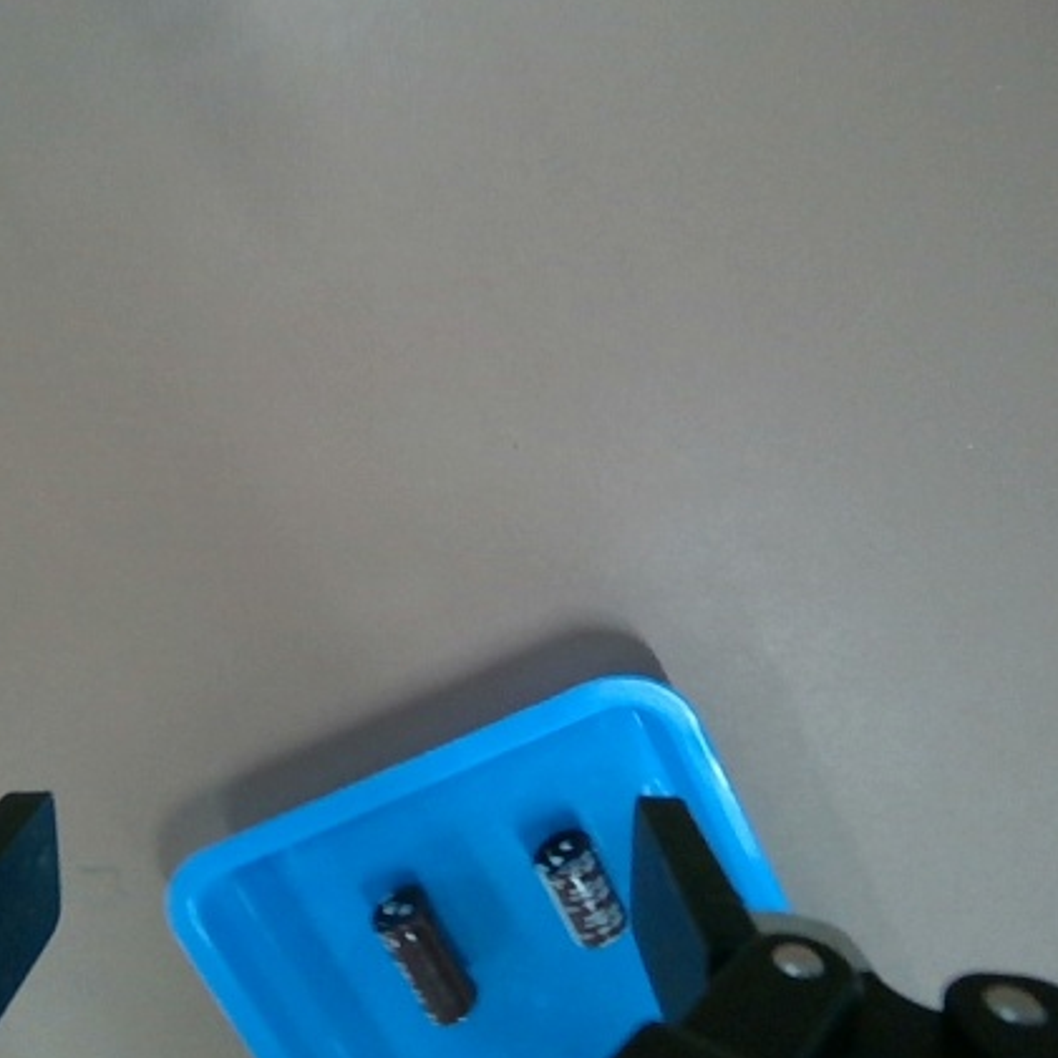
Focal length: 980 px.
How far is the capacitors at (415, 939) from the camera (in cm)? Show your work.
Actual size ≈ 6.6 cm
Edge pixels: (391, 896), (460, 1019)
Size in pixels = sqrt((460 - 391)^2 + (1019 - 896)^2) = 141 px
Depth = focal length * actual size / size in pixels = 980 * 6.6 / 141 = 45.9 cm
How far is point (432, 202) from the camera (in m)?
0.40
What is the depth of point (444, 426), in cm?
42.6
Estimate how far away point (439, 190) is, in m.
0.40
